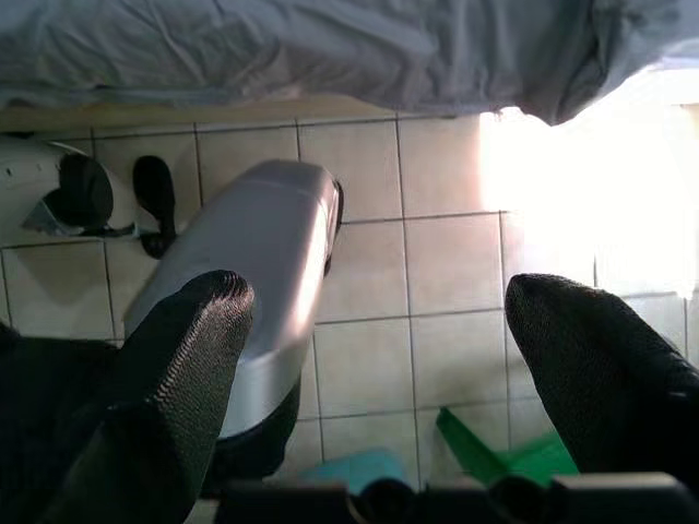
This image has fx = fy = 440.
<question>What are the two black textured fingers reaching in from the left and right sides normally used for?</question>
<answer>They are gripper fingers, used for grasping and holding objects.</answer>
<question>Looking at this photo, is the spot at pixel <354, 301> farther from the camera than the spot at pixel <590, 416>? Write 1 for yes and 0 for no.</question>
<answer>1</answer>
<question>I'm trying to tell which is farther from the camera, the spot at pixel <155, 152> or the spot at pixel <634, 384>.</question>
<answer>spot at pixel <155, 152></answer>
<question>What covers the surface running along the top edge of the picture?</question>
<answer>It is covered by a wrinkled grey cloth that looks like a sheet.</answer>
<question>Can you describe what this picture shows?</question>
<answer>A gripper with two black fingers is held above a light tiled floor with a silver-grey rounded object, some green and teal items and a white and black object, beside a surface draped in grey cloth.</answer>
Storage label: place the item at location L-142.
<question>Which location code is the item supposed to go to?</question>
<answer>Location L-142.</answer>
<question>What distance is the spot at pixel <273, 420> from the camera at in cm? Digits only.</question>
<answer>21.6</answer>
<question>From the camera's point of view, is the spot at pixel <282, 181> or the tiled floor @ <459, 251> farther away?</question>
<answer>tiled floor @ <459, 251></answer>
